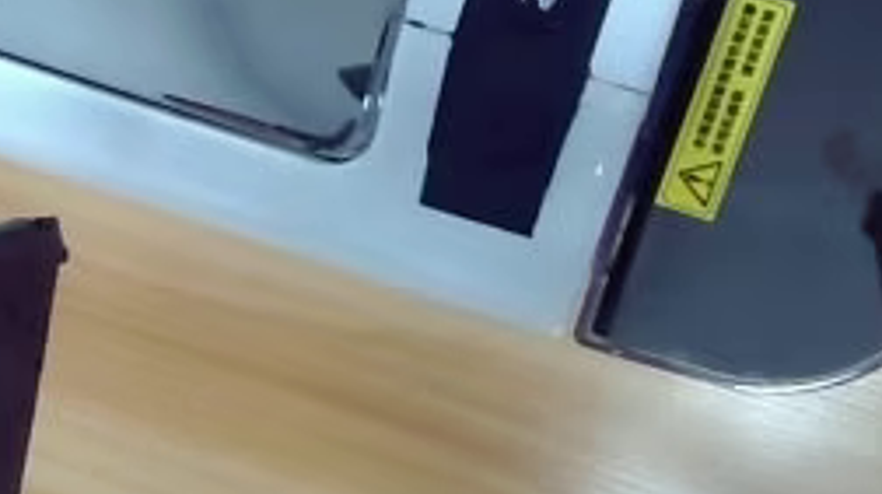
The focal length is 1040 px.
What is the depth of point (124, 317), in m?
0.418
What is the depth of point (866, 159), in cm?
20.4
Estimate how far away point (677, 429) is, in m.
0.392
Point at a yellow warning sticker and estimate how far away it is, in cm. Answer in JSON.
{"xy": [757, 19], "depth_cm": 20.2}
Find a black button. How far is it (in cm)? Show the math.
Pixel: (523, 40)
Endpoints: (453, 47), (583, 88)
Span in the image = √((583 − 453)² + (88 − 47)²) = 136 px
Physical span ≈ 2.1 cm
Distance = focal length × physical span ÷ span in the image = 1040 × 2.1 ÷ 136 = 16.1 cm
